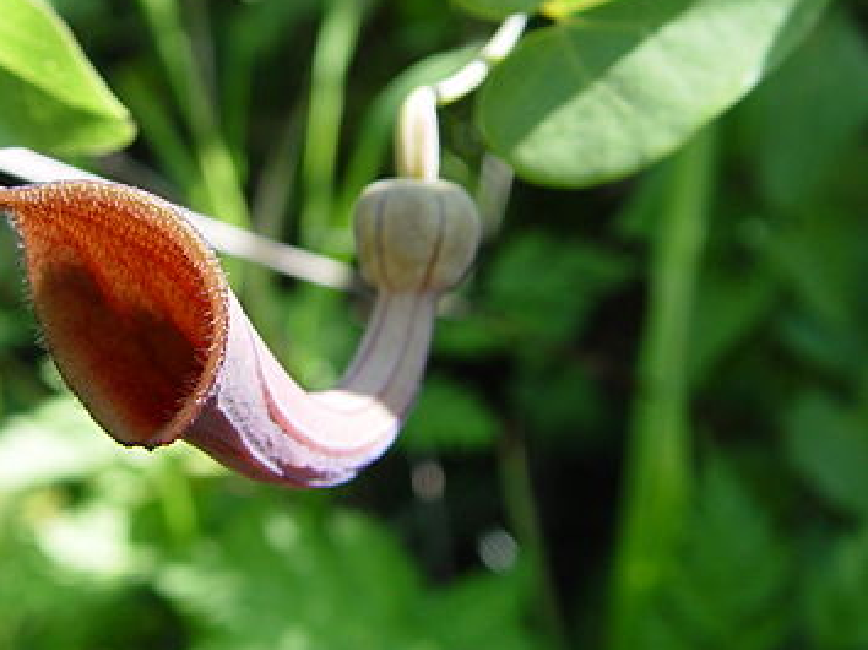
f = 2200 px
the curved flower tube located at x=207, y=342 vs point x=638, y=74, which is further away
point x=638, y=74
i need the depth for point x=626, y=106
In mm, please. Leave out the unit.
149
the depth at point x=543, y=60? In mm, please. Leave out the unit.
151
